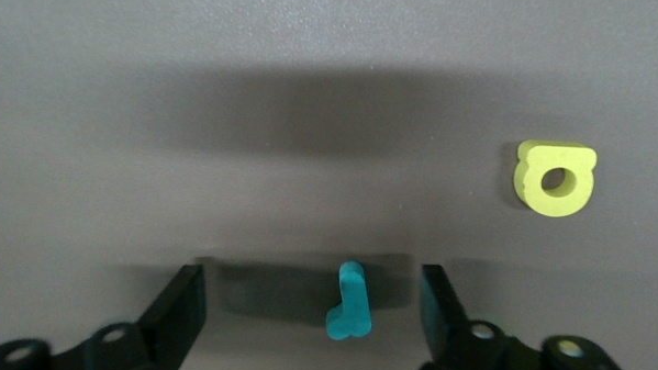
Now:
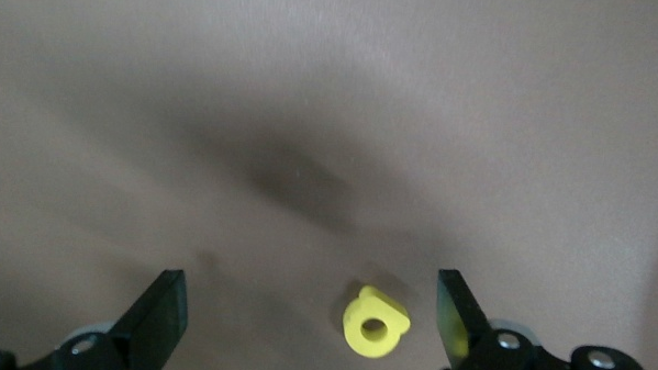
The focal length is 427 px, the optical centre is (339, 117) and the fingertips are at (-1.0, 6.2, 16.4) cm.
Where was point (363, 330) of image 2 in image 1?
[546, 189]
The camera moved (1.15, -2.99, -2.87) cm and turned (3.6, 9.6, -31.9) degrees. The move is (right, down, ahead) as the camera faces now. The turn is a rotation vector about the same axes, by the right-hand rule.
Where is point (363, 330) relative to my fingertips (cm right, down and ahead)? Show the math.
Same point in image 1: (546, 189)
Lens distortion: small
Corrected for the turn = (546, 189) rotated by (-3.6, -9.6, 31.9) degrees = (398, 288)
Shift in y = 288 - 330 = -42 px
Pixels from centre = 288 - 117 = 171 px
Depth = (focal length × move down - pixels from centre × move ahead) / shift = (427 × (-2.99) - 171 × (-2.87)) / (-42) = (-1276.73 - (-490.77)) / (-42) = -785.96 / (-42) = 18.7 cm
Right of the camera = (x - centre x) × depth / focal length = (363 - 339) × 18.7 / 427 = 1.1 cm
Down from the camera = (y - centre y) × depth / focal length = (330 - 117) × 18.7 / 427 = 9.3 cm
Offset = (right, down, depth) - fingertips = (1.1, 9.3, 18.7) - (-1.0, 6.2, 16.4) = (2.1, 3.1, 2.3) cm
Would the fingertips close on that exact spot? no
